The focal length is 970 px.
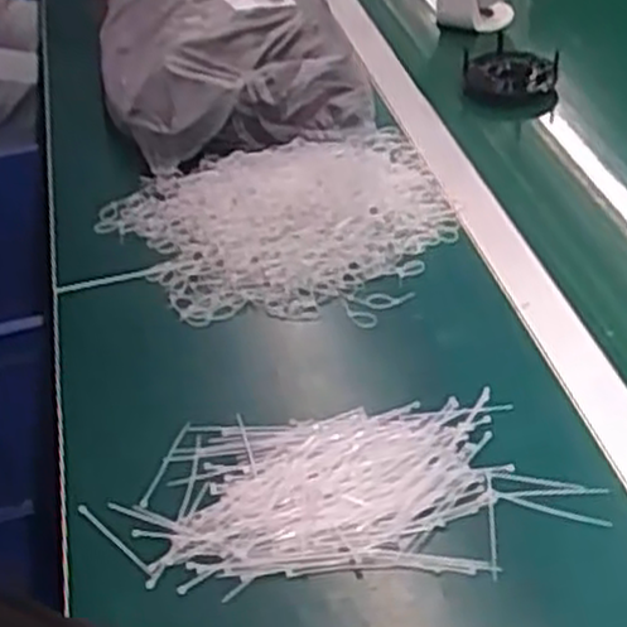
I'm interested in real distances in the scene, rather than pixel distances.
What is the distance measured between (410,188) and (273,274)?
0.167m

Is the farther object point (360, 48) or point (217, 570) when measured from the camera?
point (360, 48)

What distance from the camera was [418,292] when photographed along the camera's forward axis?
2.487 ft

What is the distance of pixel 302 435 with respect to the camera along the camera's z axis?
639 millimetres

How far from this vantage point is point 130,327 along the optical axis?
74.7cm

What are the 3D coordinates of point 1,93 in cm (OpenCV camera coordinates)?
(-40.3, -28.3, 130.5)

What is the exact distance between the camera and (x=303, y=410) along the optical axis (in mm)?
663

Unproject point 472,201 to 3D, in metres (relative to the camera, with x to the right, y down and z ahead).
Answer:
(0.143, -0.101, 0.872)

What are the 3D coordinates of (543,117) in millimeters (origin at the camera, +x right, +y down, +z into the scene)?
(242, -206, 1019)

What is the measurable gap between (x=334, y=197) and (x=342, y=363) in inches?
7.53

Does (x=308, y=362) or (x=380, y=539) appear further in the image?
(x=308, y=362)

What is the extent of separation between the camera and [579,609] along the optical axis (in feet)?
1.738

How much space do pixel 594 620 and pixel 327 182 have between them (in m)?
0.457

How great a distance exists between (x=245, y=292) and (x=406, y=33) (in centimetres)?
49.8

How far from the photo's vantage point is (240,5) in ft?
3.134

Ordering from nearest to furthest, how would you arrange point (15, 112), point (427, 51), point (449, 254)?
point (449, 254) → point (427, 51) → point (15, 112)

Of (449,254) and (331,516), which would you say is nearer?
(331,516)

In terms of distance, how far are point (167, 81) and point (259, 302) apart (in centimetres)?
26.3

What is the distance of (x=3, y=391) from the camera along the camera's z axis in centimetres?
103.3

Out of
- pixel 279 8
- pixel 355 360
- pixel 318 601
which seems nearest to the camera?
pixel 318 601

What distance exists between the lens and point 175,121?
2.915ft

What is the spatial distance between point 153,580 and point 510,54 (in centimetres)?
73.7

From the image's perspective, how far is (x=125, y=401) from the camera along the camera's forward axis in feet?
2.222
